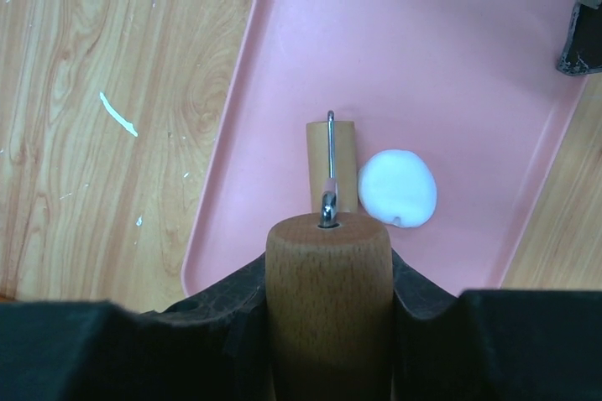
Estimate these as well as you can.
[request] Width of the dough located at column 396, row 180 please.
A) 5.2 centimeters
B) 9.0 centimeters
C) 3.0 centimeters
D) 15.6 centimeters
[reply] A
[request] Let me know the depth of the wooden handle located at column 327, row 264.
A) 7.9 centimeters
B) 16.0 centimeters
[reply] A
